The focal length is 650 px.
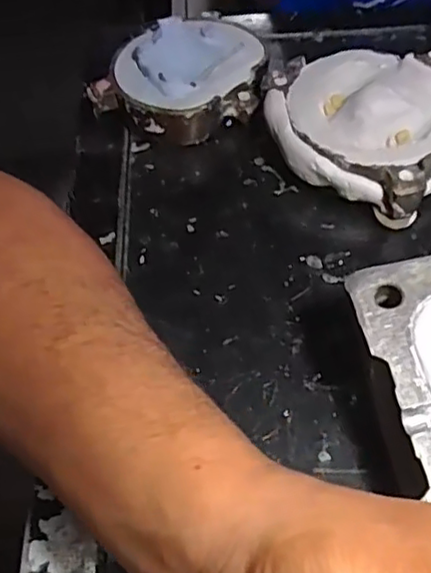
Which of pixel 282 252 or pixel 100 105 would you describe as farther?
pixel 100 105

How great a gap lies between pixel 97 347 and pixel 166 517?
2.50 inches

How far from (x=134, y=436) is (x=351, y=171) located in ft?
0.68

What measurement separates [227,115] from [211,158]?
0.03 meters

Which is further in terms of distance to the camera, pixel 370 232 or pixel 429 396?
pixel 370 232

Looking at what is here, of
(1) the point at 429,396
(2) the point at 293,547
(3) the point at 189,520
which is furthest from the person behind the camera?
(1) the point at 429,396

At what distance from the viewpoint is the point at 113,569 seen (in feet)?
0.80

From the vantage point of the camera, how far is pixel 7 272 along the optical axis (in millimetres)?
245

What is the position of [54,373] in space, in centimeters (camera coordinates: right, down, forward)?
(-5.3, 2.9, 21.3)

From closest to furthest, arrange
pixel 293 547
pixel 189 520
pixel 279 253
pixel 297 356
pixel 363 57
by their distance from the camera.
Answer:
pixel 293 547
pixel 189 520
pixel 297 356
pixel 279 253
pixel 363 57

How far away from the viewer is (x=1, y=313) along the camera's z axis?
0.23 meters

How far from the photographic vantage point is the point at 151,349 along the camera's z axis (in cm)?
22.0

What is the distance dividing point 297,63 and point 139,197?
12.0 cm

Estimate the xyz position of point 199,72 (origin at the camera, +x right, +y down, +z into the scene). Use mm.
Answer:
(-10, -134, 407)

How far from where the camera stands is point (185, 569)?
0.555 ft

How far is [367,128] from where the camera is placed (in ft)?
1.17

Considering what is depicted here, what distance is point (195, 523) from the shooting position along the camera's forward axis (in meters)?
0.17

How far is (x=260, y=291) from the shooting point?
1.060 feet

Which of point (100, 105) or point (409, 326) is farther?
point (100, 105)

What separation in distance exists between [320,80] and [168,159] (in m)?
0.10

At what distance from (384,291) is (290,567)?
0.469 ft

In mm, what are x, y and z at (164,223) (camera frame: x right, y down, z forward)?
(-28, -35, 357)

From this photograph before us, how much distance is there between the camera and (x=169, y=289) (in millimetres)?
327
